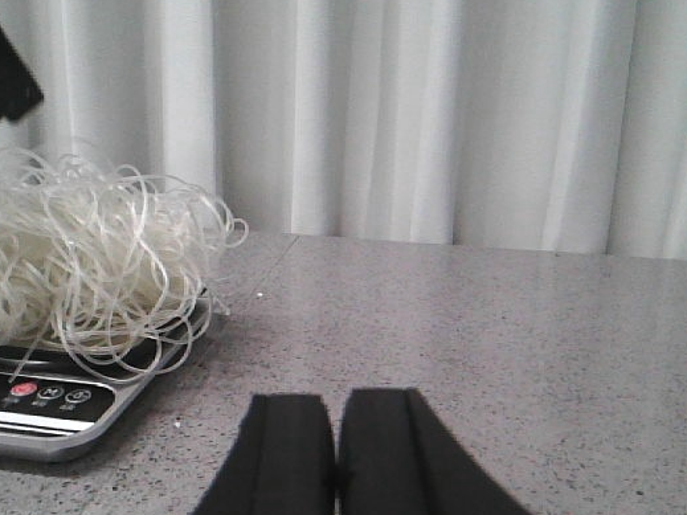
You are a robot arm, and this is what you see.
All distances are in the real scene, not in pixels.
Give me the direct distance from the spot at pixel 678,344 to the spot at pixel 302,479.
approx. 0.462 m

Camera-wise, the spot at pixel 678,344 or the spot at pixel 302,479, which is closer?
the spot at pixel 302,479

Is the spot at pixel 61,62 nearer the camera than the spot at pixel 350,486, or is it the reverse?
the spot at pixel 350,486

